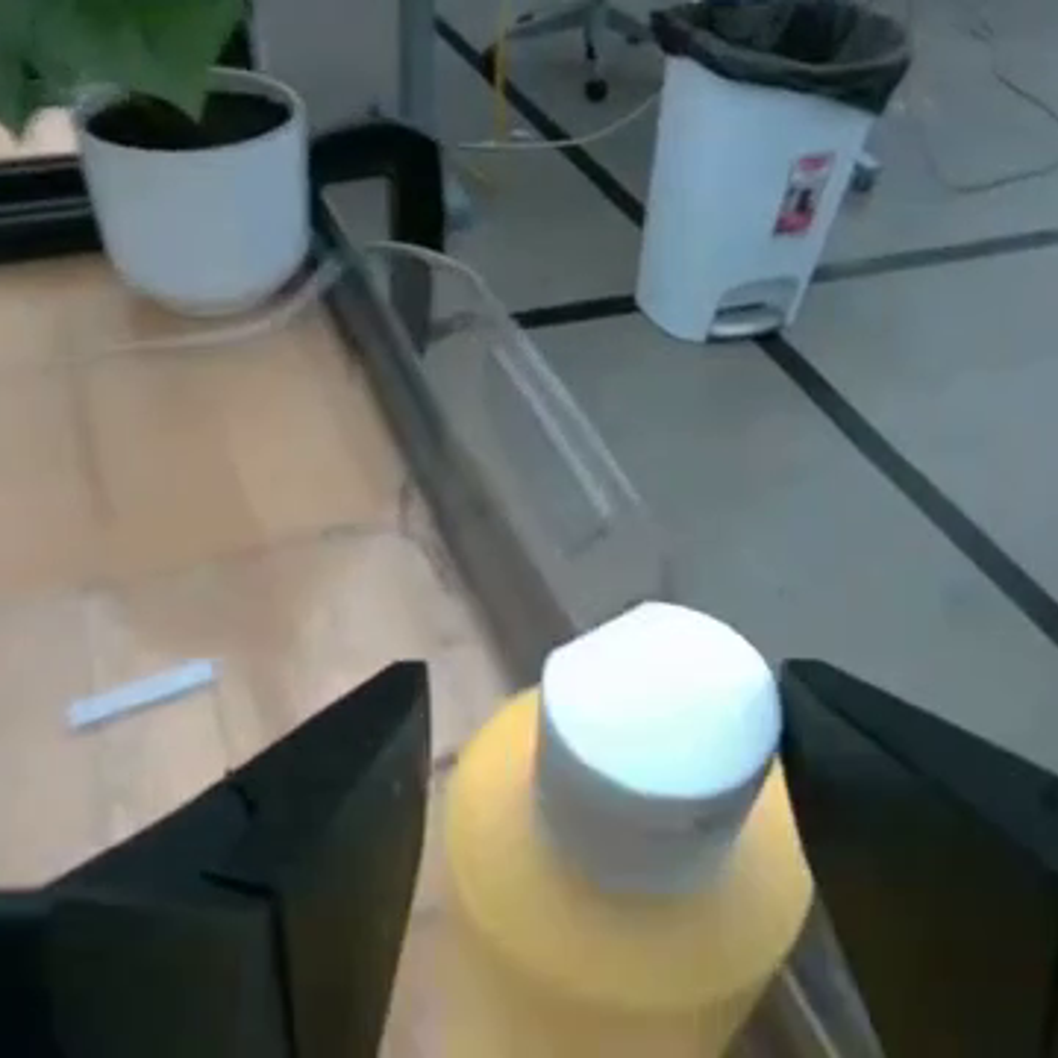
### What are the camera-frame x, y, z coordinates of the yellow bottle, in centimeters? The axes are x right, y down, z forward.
1.3, 3.5, 10.1

